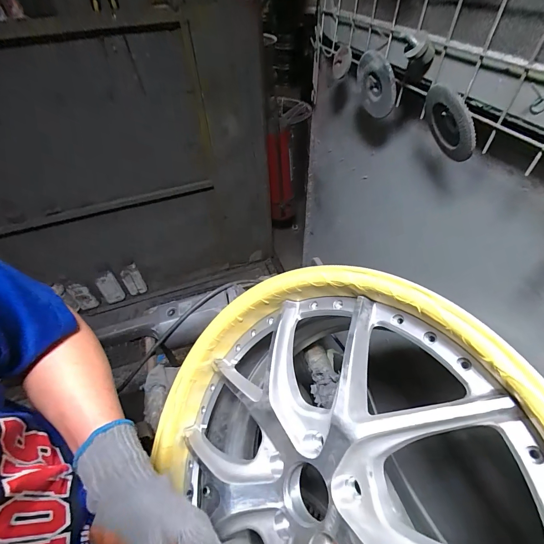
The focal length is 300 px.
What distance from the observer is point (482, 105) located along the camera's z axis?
1.143ft

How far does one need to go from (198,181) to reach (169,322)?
32.79 inches

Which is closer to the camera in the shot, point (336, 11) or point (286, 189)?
point (336, 11)

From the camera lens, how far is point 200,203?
5.054ft

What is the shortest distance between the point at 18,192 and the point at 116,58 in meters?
0.614

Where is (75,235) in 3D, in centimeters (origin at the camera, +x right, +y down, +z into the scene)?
(-108.9, -20.1, 165.9)

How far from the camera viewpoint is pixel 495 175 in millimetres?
399

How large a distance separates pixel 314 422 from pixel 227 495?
0.458ft

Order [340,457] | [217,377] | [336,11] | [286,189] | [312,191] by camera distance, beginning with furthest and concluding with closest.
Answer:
[286,189], [312,191], [336,11], [217,377], [340,457]

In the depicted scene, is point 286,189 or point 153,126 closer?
point 153,126

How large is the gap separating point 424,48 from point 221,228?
4.337 feet

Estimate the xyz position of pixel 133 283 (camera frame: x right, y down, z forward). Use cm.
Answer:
(-67.7, 5.5, 146.3)

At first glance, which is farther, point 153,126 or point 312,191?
point 153,126

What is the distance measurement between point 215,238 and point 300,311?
128.1 centimetres

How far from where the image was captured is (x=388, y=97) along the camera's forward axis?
46.1cm

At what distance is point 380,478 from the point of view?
31.2cm

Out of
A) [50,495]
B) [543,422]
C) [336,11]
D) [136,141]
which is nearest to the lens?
[543,422]

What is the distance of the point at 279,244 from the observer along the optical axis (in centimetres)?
195.0

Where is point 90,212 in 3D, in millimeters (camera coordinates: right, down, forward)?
(-728, -240, 1197)

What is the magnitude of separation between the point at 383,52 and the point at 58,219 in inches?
48.61

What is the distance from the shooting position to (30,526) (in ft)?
0.728

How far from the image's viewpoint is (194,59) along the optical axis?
3.232 feet

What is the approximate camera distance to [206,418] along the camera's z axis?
48.5cm
